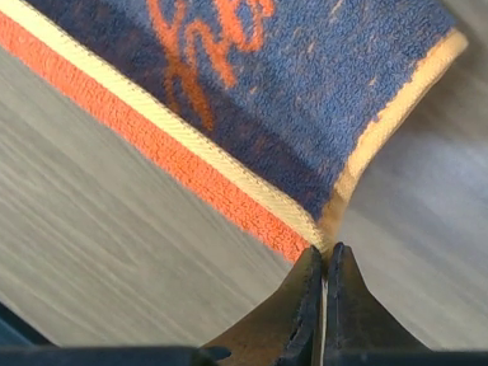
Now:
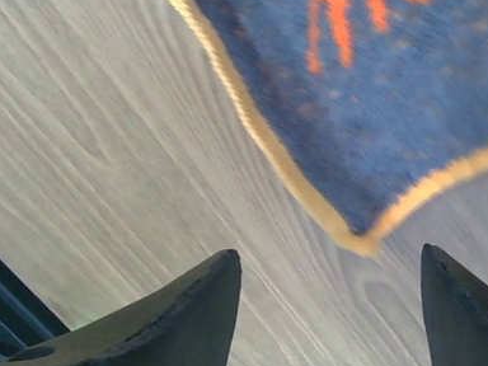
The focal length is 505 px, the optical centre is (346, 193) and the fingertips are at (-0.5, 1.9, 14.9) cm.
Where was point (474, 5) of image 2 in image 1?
[297, 35]
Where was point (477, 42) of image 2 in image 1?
[310, 63]
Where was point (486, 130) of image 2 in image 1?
[348, 132]
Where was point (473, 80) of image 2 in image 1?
[321, 97]
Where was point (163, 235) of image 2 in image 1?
[194, 316]
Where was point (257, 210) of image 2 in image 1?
[253, 274]
